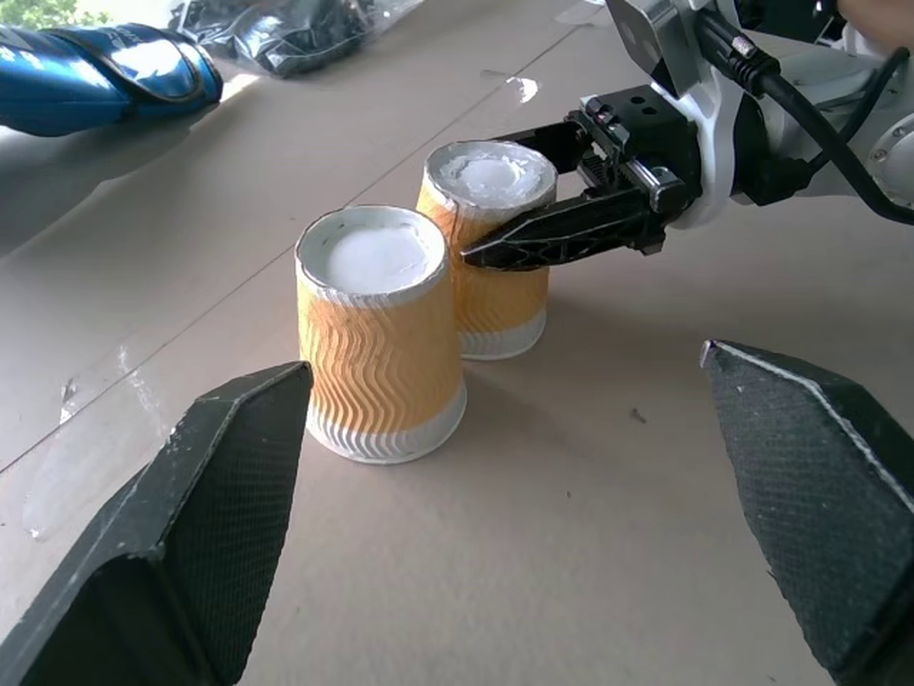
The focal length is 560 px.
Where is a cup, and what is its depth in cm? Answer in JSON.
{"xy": [379, 342], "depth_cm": 19.3}
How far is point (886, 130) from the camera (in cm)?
21.8
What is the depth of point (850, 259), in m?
0.326
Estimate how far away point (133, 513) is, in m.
0.060
